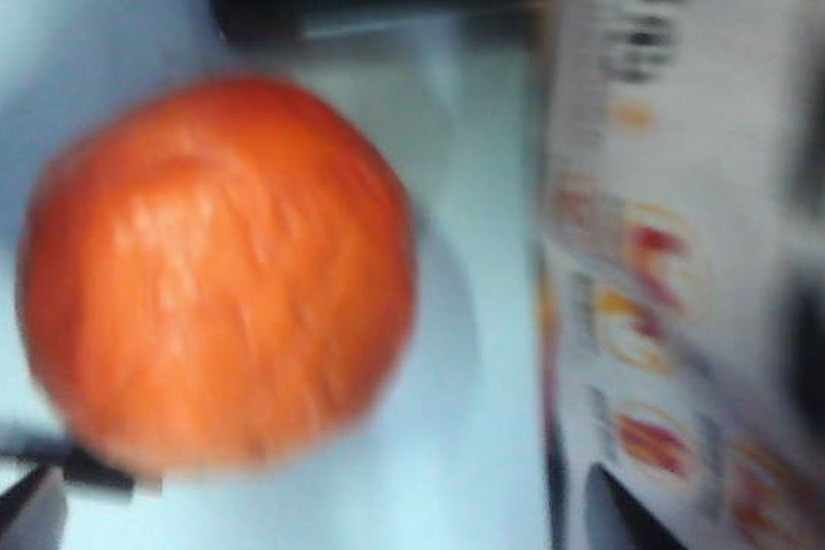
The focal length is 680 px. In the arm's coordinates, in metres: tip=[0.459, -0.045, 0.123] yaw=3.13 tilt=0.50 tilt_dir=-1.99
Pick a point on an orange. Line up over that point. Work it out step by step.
Orange: pixel (215, 276)
Spot straight below the gripper: (303, 415)
Offset right in the picture ≈ -0.015 m
Offset up in the picture ≈ 0.025 m
Picture right, in the arm's axes = (cos(yaw), sin(yaw)) = (cos(3.13), sin(3.13)) = (-1.000, 0.012)
Picture up, in the arm's axes = (-sin(yaw), cos(yaw)) = (-0.012, -1.000)
Move = offset right * picture right + offset up * picture up = -0.015 * (-1.000, 0.012) + 0.025 * (-0.012, -1.000) = (0.015, -0.025) m
New position = tip + move = (0.459, -0.045) + (0.015, -0.025) = (0.474, -0.070) m
Distance to move = sqrt(0.015^2 + (-0.025)^2) = 0.029 m
Lined up to begin with (within 0.02 m)? 0.029 >= 0.02, so no
